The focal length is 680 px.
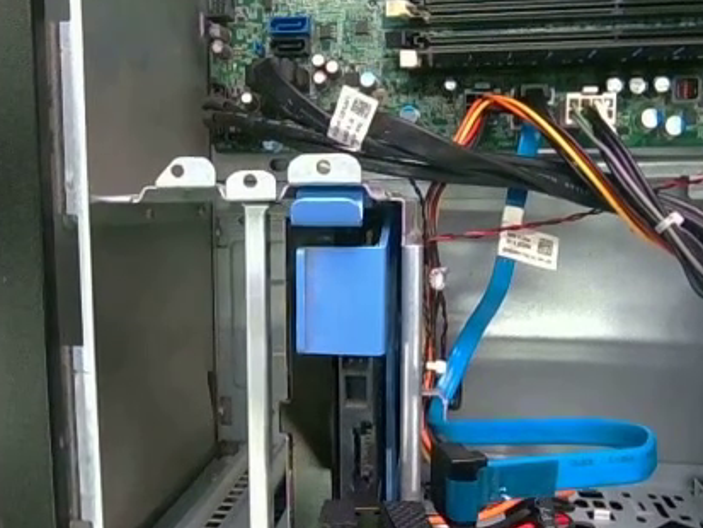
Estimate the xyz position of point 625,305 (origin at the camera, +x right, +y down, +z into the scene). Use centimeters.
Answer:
(12.3, 1.9, 30.8)

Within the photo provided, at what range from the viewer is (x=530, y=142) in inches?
9.98

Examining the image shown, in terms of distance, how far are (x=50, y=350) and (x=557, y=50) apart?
217mm

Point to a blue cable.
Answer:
(600,465)

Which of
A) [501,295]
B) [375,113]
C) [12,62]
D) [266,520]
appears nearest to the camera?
[12,62]

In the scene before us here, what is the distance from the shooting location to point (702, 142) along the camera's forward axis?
0.281 metres

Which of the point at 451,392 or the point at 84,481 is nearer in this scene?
the point at 84,481

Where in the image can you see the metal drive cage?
(189, 171)

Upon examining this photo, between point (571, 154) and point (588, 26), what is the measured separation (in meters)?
0.072

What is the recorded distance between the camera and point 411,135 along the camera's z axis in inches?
9.09

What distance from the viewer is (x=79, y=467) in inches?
6.50

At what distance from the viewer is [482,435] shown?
0.211 m

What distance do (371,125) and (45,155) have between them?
111mm

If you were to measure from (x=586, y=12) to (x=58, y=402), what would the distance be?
0.242m

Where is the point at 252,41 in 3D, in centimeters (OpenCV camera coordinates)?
(-4.4, -9.9, 29.9)

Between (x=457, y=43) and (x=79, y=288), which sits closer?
(x=79, y=288)

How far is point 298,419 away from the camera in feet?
0.563

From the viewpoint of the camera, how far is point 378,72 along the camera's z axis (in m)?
0.293

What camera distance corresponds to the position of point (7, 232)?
0.506 feet

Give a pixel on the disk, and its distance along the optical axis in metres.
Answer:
[339,288], 0.162 metres
